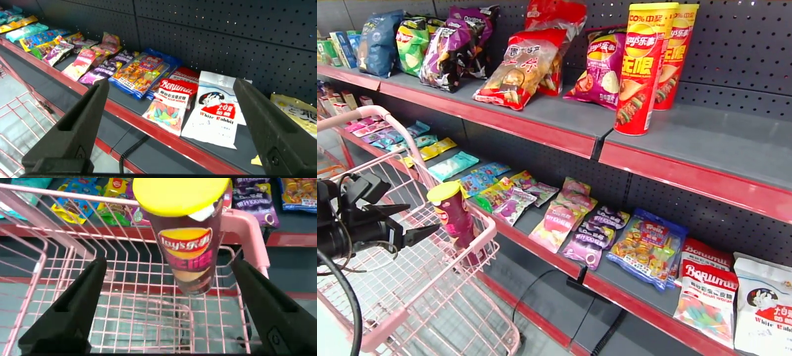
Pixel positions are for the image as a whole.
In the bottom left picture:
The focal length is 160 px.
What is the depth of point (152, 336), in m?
0.79
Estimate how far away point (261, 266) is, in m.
0.17
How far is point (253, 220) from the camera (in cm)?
19.4
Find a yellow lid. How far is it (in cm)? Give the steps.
Location: (181, 195)
Edges: (135, 197), (219, 197)
Apparent size = 219 − 135 = 84 px
Actual size ≈ 5.4 cm
Distance from the camera = focal length × actual size ÷ apparent size = 160 × 5.4 ÷ 84 = 10.3 cm
